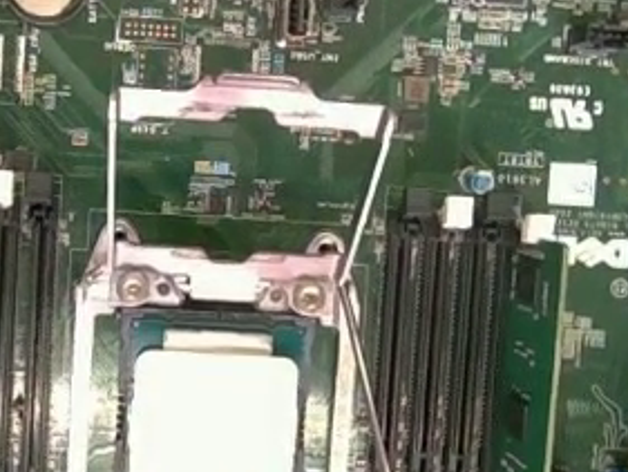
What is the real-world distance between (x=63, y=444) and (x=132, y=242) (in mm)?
58

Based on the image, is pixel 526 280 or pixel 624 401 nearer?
pixel 526 280

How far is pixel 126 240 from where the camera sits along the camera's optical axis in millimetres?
235

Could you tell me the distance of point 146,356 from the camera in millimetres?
230

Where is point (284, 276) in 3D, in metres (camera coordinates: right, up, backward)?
(-0.008, -0.011, -0.239)

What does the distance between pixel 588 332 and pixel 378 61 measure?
9.6 centimetres

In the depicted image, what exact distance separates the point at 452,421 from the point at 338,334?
0.04m

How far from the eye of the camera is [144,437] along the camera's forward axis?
232 mm

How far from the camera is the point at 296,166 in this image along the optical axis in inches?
9.49

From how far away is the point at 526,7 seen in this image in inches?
9.77

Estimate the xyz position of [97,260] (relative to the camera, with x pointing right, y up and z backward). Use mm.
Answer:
(-58, -7, -232)

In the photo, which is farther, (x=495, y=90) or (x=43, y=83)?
(x=495, y=90)

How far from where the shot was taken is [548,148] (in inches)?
9.95

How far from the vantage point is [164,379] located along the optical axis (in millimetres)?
231

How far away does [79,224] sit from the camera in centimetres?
23.2

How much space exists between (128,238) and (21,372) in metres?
0.05

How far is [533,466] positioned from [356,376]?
0.162 ft

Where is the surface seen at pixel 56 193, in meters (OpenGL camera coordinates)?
(-0.067, 0.011, -0.224)

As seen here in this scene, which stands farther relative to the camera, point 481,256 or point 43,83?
point 481,256

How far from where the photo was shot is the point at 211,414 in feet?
0.77

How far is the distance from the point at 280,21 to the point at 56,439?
0.420 ft
